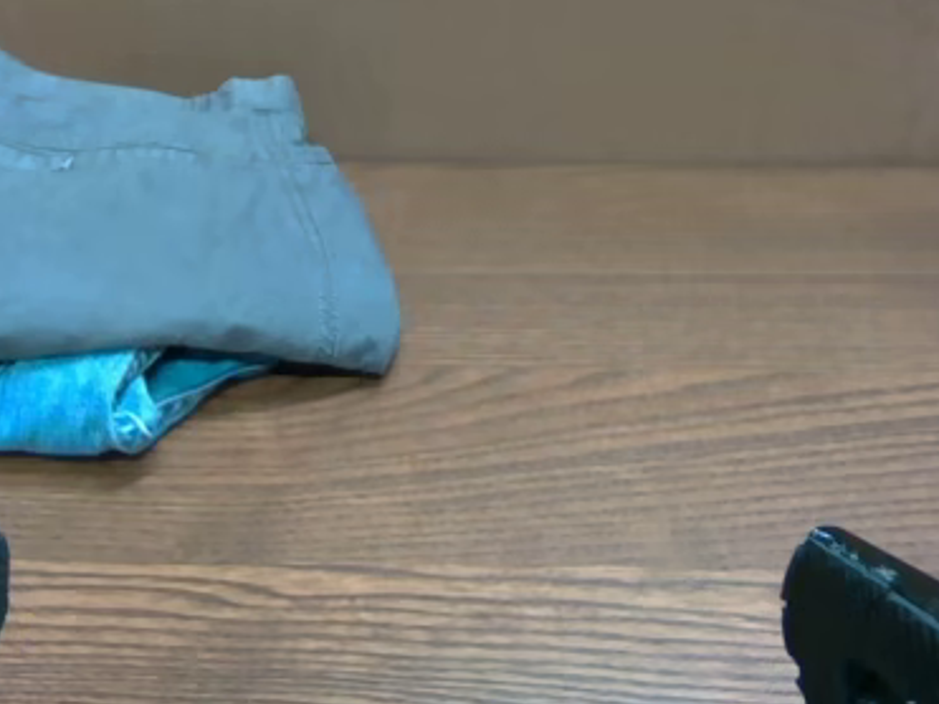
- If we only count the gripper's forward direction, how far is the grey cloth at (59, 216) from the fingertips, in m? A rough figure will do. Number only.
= 0.27
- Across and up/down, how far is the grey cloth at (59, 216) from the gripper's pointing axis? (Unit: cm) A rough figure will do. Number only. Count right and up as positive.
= -15, -7
